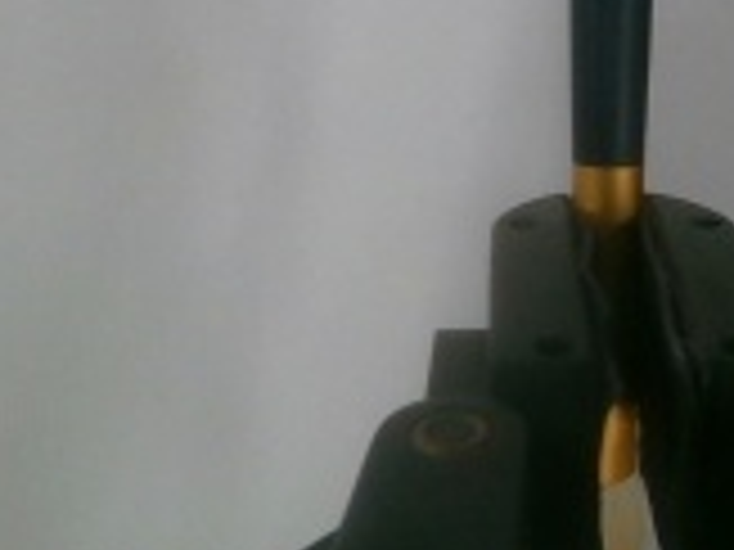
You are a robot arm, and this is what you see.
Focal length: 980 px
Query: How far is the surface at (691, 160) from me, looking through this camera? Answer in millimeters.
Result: 180 mm.
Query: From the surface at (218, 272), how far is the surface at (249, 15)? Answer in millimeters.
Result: 46 mm.
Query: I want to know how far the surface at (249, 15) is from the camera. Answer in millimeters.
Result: 178 mm.
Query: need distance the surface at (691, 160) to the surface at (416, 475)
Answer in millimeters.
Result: 132 mm.
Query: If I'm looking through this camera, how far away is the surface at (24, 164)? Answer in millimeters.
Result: 179 mm.
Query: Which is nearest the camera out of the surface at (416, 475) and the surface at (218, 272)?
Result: The surface at (416, 475).
